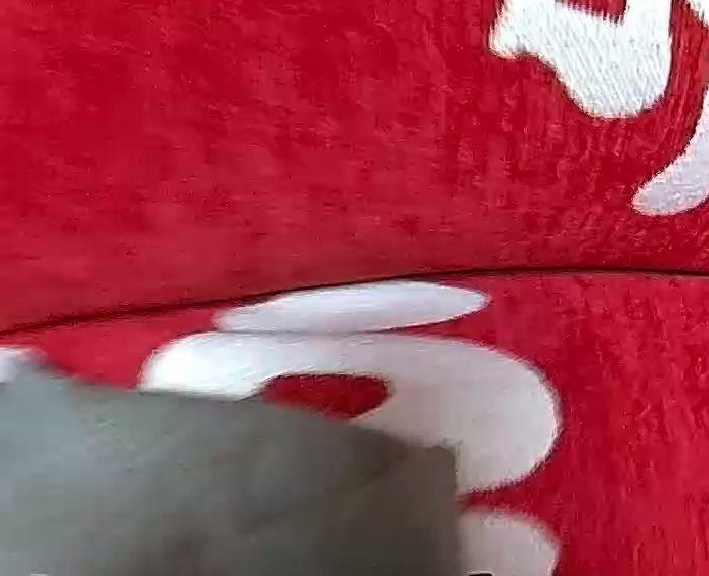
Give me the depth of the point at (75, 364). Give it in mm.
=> 212 millimetres.
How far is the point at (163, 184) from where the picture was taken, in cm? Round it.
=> Estimated at 19 centimetres.
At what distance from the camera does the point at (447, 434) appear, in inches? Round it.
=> The point at (447, 434) sits about 7 inches away.
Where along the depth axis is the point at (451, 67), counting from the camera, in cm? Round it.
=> 17 centimetres from the camera.
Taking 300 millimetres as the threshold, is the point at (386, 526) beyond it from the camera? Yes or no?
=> no
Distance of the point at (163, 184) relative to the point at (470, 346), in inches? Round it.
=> ~4 inches
